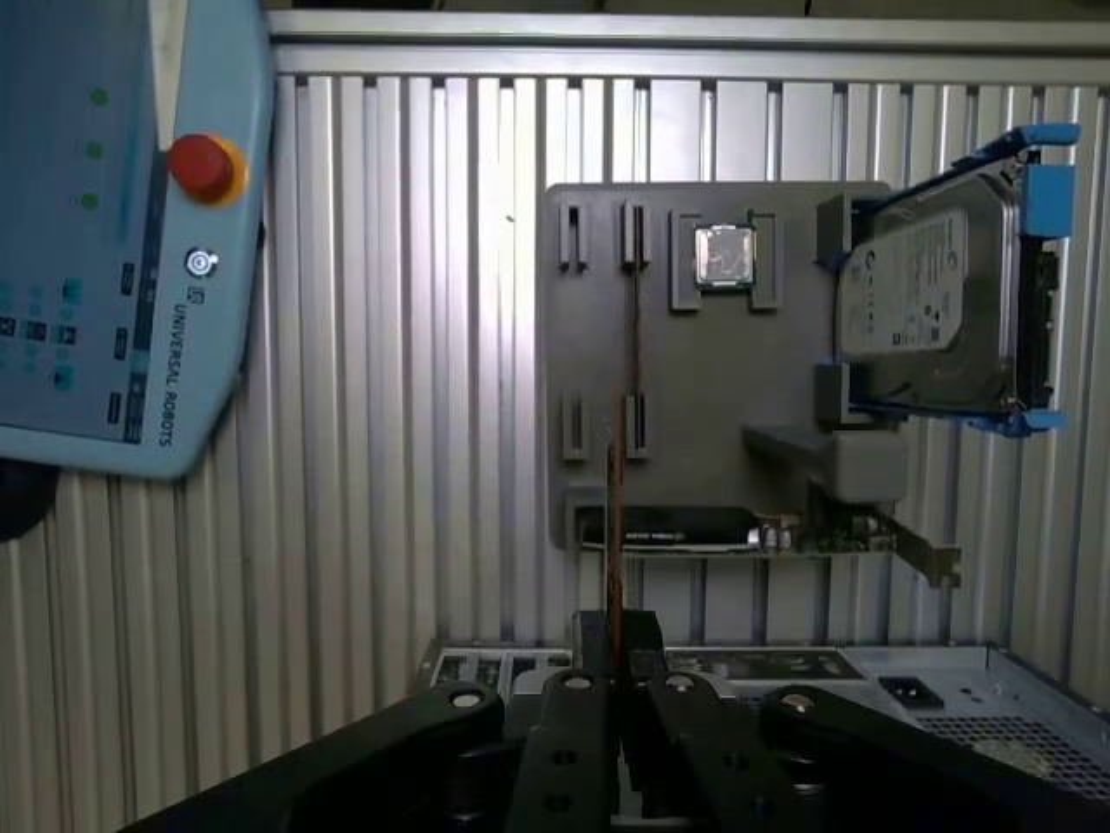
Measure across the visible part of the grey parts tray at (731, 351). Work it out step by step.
Physical size ≈ 17.0 cm
Edges: (543, 366), (828, 360)
Size in the image = √((828 − 543)² + (366 − 360)²) = 285 px
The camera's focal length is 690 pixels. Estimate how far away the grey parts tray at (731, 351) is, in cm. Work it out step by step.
Depth = focal length × physical size / size in the image = 690 × 17.0 / 285 = 41.2 cm
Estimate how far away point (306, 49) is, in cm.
39.7
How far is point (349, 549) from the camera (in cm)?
41.8
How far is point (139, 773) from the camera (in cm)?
42.9
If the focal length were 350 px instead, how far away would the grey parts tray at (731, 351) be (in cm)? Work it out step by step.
Depth = focal length × physical size / size in the image = 350 × 17.0 / 285 = 20.9 cm
